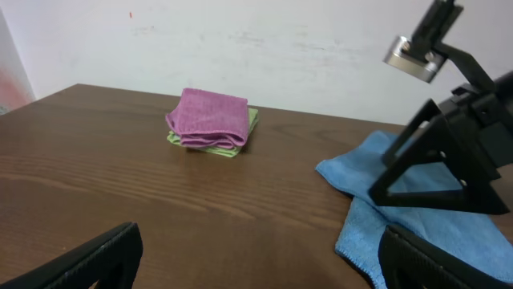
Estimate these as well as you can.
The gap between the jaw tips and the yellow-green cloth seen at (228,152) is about thirty-five centimetres.
